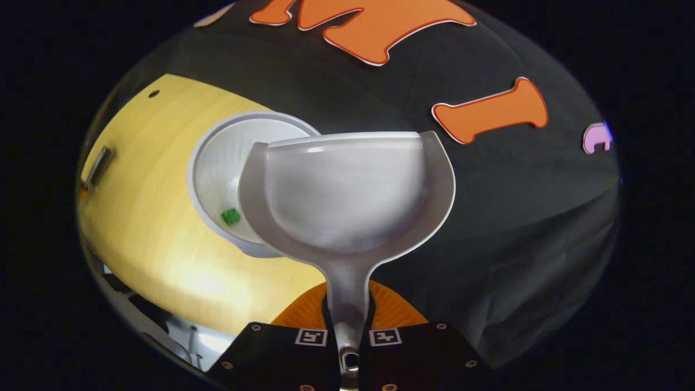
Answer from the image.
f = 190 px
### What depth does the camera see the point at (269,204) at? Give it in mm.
Roughly 147 mm.

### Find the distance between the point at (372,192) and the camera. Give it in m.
Roughly 0.151 m.

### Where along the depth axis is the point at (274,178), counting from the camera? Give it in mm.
Roughly 152 mm.

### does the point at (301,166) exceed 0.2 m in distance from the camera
No.

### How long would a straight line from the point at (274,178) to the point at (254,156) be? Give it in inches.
Roughly 1.1 in.

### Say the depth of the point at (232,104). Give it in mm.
Roughly 432 mm.

